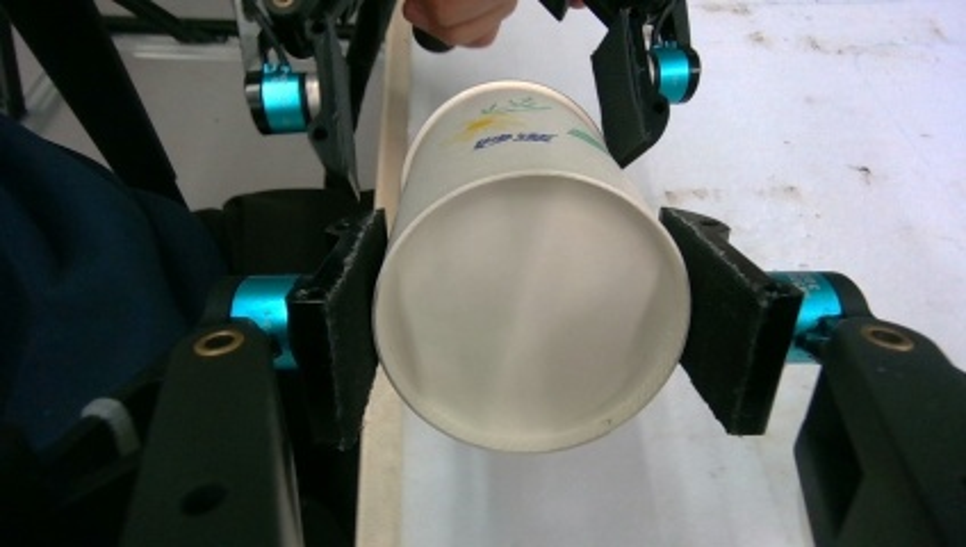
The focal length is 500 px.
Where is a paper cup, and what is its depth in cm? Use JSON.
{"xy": [531, 313], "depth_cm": 8.6}
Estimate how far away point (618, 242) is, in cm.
8.1
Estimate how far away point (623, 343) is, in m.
0.09
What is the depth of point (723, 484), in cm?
18.9
